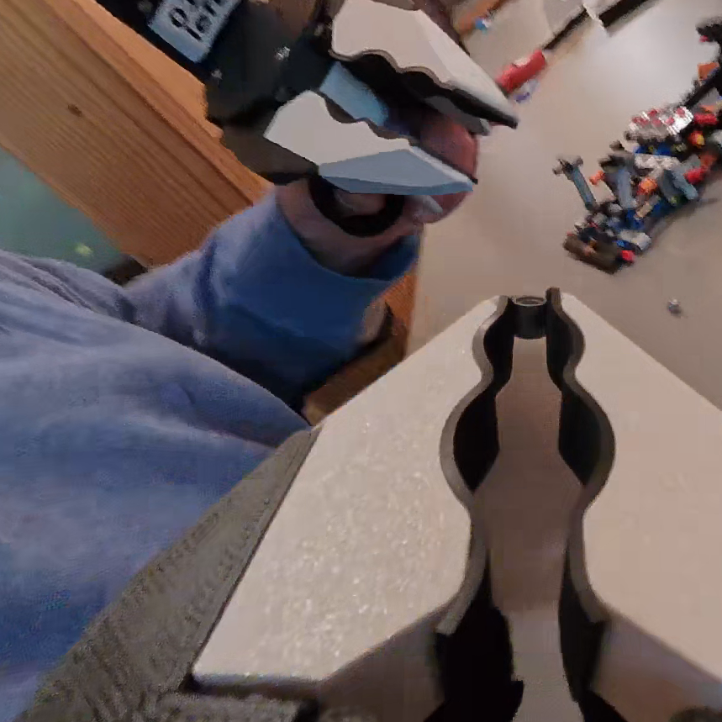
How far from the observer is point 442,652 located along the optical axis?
0.070 m

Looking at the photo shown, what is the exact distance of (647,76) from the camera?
555 mm

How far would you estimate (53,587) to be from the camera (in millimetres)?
229

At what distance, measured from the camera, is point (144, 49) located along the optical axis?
0.778 metres

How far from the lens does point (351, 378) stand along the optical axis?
0.827m

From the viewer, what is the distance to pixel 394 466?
0.089 meters

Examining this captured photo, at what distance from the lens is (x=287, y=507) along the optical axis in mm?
86

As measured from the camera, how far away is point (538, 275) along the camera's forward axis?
0.441 m

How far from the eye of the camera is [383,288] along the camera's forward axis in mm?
400
